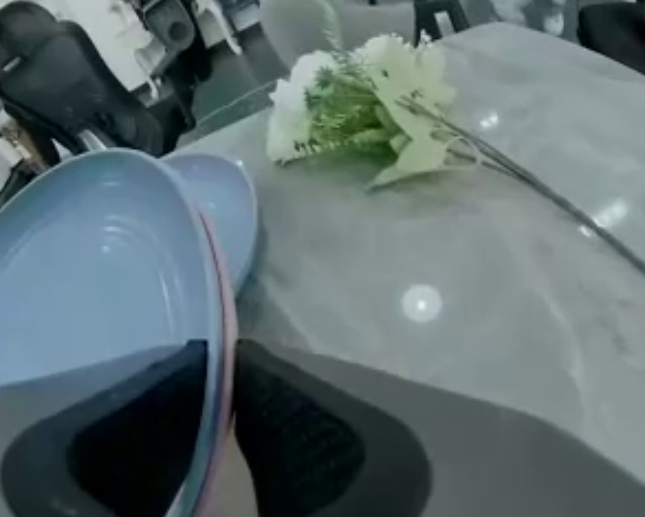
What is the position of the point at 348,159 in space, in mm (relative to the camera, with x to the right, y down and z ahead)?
(25, -85, 286)

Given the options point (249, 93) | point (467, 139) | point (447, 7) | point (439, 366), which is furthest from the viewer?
point (249, 93)

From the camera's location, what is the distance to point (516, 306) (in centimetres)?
18.8

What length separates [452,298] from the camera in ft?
0.66

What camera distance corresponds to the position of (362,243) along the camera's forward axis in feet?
0.79

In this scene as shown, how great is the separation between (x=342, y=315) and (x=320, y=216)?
85mm

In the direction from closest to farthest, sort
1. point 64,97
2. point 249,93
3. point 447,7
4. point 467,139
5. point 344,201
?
point 467,139
point 344,201
point 447,7
point 64,97
point 249,93

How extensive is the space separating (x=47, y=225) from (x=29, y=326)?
0.07m

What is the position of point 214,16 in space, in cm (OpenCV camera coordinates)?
(-90.8, -226.9, 246.0)

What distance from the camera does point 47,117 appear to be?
85.6 cm

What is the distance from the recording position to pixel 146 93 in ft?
9.16

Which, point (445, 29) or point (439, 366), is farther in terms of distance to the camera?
point (445, 29)

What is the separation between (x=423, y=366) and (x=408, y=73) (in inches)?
8.33

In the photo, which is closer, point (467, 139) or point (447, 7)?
point (467, 139)

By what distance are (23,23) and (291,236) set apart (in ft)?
3.62

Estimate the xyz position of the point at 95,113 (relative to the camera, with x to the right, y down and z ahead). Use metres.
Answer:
(-0.802, -0.507, 0.919)

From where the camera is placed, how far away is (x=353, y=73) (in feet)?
0.79

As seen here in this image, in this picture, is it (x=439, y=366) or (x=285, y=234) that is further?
(x=285, y=234)

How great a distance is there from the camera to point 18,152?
2334 millimetres

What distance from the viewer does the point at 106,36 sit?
7.311 ft

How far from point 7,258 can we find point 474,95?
0.41 meters

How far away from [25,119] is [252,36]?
8.543 ft

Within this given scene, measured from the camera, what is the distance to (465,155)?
232 mm
